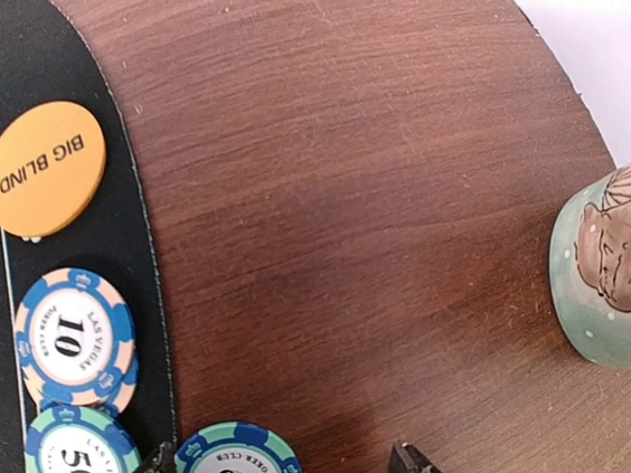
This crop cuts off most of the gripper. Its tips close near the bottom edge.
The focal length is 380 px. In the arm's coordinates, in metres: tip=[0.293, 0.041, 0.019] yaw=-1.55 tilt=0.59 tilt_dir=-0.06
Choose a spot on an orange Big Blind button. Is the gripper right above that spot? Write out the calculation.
Orange Big Blind button: at (46, 164)
Where the gripper would land: (284, 458)
Error right in the picture ≈ -0.076 m
Error up in the picture ≈ 0.091 m
Picture right, in the arm's axes = (cos(yaw), sin(yaw)) = (cos(-1.55), sin(-1.55)) = (0.021, -1.000)
Picture up, in the arm's axes = (-sin(yaw), cos(yaw)) = (1.000, 0.021)
Move = error right × picture right + error up × picture up = -0.076 × (0.021, -1.000) + 0.091 × (1.000, 0.021) = (0.089, 0.078) m
New position = tip + move = (0.293, 0.041) + (0.089, 0.078) = (0.382, 0.119) m
Distance to move = √(0.089² + 0.078²) = 0.118 m
Lined up (within 0.02 m)? 0.118 ≥ 0.02, so no
